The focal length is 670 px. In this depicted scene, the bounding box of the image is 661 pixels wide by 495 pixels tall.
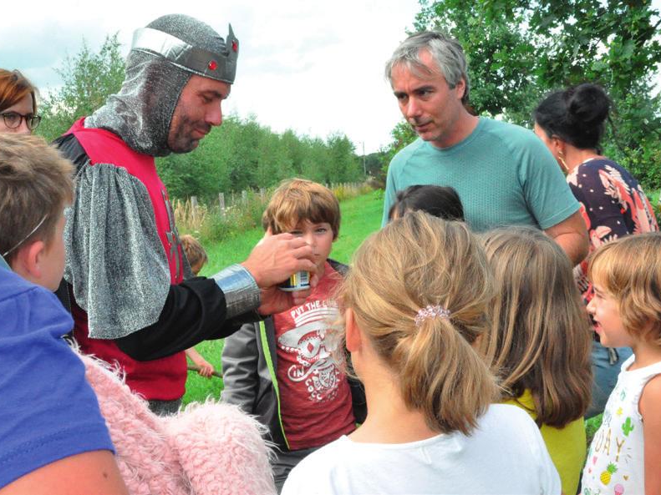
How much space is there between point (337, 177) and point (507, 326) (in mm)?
57208

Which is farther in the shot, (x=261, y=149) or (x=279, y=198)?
(x=261, y=149)

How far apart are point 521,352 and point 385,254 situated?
809 millimetres

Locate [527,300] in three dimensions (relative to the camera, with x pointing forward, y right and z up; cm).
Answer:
(222, 65, -18)

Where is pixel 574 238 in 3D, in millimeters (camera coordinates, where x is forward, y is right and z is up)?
(3184, 1153, 43)

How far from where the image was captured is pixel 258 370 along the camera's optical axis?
3123 mm

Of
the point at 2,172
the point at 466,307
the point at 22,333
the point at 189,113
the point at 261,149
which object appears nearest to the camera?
the point at 22,333

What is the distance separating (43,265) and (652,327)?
198 centimetres

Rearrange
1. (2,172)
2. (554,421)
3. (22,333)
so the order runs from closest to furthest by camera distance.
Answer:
(22,333) → (2,172) → (554,421)

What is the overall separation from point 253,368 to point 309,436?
0.40m

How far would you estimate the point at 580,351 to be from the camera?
221 cm

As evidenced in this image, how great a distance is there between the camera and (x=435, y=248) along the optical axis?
1.59 metres

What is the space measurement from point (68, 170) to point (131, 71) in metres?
1.34

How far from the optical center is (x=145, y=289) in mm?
2196

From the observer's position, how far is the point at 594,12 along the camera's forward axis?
4685 mm

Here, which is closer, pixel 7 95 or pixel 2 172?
pixel 2 172

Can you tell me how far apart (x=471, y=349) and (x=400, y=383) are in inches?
7.2

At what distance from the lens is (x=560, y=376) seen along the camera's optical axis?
2.16 m

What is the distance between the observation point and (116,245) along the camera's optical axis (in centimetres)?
222

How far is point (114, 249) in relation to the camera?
222cm

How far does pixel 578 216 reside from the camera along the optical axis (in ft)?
10.6

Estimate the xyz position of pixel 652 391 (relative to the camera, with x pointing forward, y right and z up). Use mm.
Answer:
(2185, 1043, -466)

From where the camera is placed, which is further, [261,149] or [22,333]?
[261,149]
